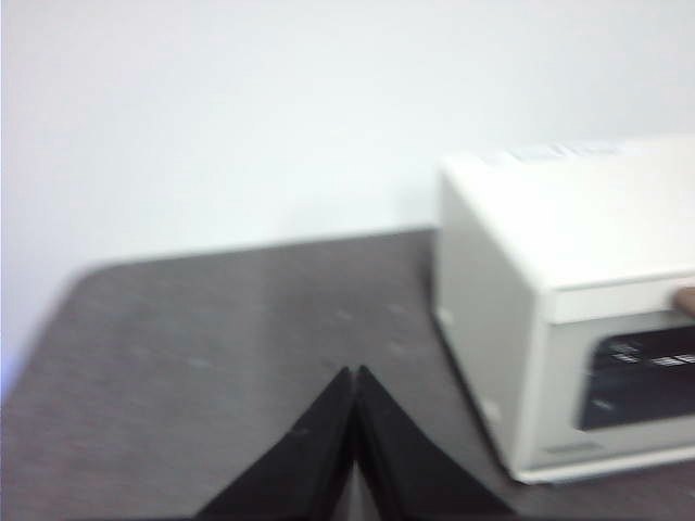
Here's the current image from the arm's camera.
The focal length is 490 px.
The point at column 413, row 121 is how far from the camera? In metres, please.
0.682 metres
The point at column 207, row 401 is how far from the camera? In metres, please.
0.489 metres
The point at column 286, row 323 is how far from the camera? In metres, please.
0.589 metres
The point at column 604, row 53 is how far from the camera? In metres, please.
0.670 metres
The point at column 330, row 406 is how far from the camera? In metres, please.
0.098 metres
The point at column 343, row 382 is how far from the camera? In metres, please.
0.110 metres
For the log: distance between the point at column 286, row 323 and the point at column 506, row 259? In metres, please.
0.335 metres
